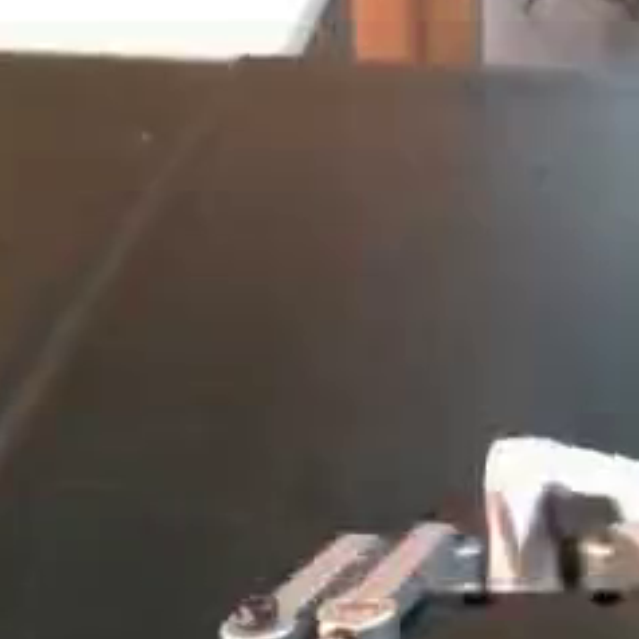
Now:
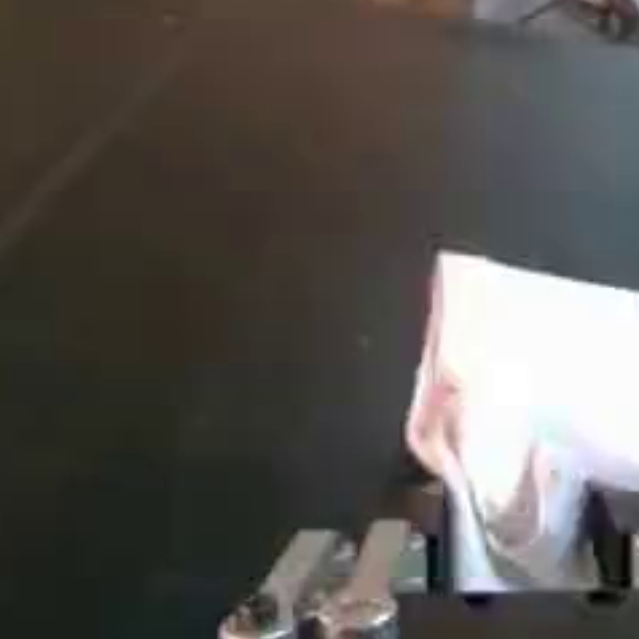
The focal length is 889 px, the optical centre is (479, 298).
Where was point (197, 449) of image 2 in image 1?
out of view
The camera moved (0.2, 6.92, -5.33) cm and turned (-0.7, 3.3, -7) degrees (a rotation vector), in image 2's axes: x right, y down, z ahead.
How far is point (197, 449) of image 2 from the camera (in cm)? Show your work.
Same point in image 1: out of view, so can't triangulate
Estimated depth ≈ 22.5 cm
